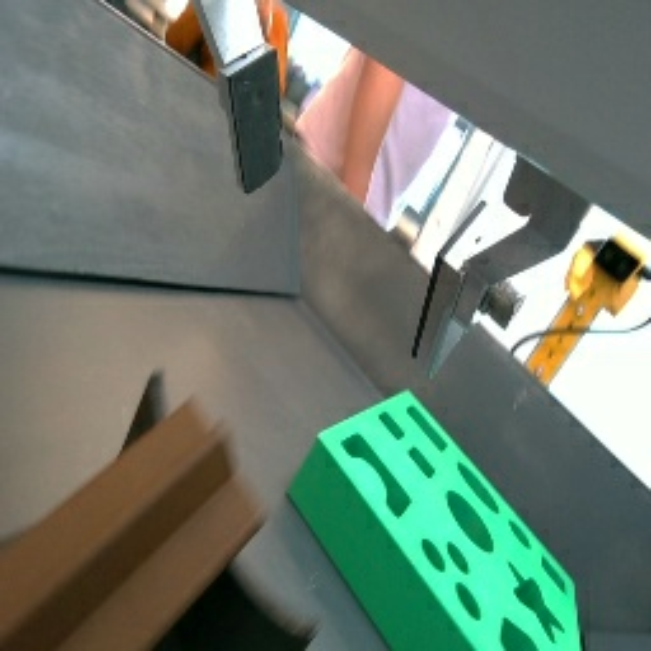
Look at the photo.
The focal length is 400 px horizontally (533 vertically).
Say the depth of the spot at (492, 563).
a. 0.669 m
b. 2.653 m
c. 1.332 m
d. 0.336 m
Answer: d
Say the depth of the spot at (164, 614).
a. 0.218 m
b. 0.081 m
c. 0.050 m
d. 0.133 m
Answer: d
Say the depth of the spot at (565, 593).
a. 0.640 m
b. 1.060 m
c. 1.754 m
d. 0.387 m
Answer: d
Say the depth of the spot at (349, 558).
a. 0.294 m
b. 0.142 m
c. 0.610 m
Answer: a
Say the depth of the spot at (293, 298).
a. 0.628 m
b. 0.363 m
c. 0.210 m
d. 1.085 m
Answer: a
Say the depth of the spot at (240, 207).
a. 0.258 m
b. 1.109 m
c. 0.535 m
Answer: c
